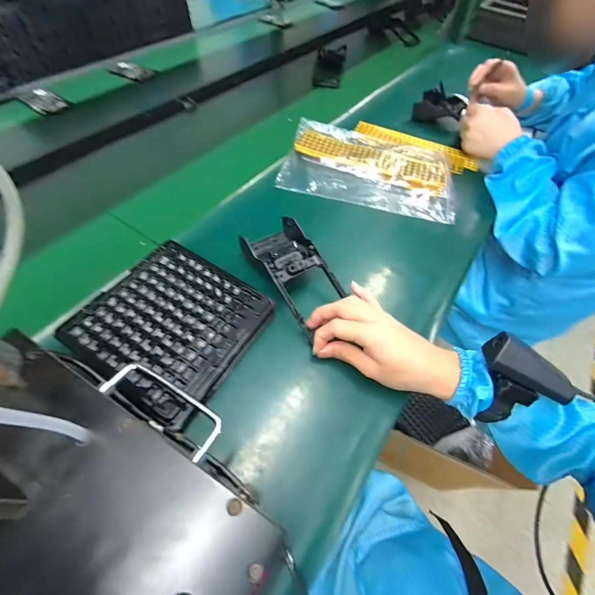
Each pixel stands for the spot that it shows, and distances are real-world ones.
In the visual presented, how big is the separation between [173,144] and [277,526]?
2.376 feet

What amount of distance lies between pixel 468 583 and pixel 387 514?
0.344 ft

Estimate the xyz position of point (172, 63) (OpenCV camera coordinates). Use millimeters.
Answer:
(-401, -749, 972)

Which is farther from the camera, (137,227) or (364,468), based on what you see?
(137,227)

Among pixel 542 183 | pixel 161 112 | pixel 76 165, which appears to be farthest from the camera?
pixel 161 112

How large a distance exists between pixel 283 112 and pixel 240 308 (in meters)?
0.61

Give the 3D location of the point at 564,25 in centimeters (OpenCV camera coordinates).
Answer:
(38.1, -38.8, 43.3)

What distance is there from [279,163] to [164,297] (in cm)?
32.4

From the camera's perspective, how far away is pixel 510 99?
0.62 metres

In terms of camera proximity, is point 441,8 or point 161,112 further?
point 441,8

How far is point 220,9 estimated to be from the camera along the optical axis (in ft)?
4.78

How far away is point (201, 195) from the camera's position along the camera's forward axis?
73.7cm

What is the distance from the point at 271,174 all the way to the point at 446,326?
60.6cm

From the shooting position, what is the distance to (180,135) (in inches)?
26.65

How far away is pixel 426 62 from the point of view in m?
0.84

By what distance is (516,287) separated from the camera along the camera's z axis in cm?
60.9

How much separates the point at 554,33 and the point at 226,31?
0.99 meters

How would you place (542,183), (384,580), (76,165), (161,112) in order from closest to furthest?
(384,580) < (542,183) < (76,165) < (161,112)

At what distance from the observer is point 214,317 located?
0.33 meters

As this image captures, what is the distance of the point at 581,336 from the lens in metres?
1.24

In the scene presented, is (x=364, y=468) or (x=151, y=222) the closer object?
(x=364, y=468)

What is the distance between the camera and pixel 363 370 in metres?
0.31

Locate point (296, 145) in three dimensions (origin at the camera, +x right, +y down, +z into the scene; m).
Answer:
(-0.001, -0.271, 0.542)
